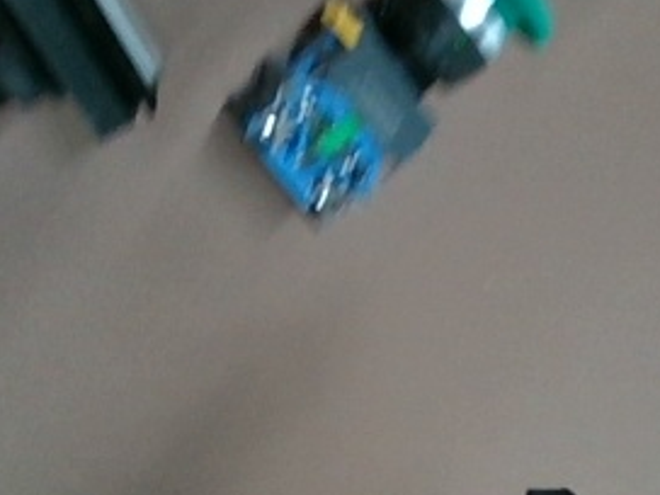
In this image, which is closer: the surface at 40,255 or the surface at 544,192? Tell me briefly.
the surface at 40,255
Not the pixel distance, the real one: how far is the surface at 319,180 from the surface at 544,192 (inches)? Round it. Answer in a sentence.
My estimate is 3 inches.
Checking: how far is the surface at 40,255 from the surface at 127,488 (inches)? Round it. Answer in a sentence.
The distance is about 3 inches.
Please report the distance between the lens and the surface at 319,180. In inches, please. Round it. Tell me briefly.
Approximately 9 inches.
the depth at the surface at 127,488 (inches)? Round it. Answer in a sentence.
That's 11 inches.
